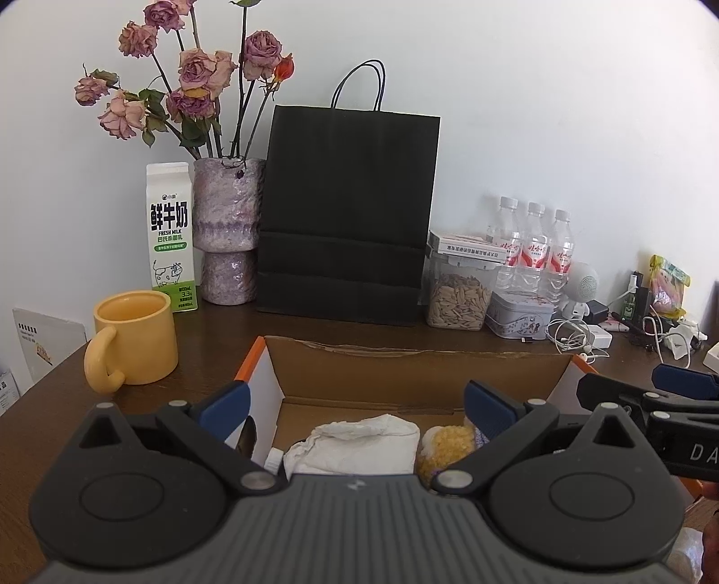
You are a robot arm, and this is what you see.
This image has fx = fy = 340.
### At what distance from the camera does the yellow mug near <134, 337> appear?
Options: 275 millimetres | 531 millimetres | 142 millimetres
275 millimetres

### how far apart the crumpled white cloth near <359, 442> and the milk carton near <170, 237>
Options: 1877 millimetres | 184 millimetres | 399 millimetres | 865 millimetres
399 millimetres

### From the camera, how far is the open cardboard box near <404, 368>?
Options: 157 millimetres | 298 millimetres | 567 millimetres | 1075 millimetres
298 millimetres

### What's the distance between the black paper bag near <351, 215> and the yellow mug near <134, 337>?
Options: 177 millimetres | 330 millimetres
330 millimetres

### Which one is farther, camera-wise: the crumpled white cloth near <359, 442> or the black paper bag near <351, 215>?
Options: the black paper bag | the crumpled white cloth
the black paper bag

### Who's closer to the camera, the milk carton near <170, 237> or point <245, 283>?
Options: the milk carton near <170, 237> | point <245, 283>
the milk carton near <170, 237>

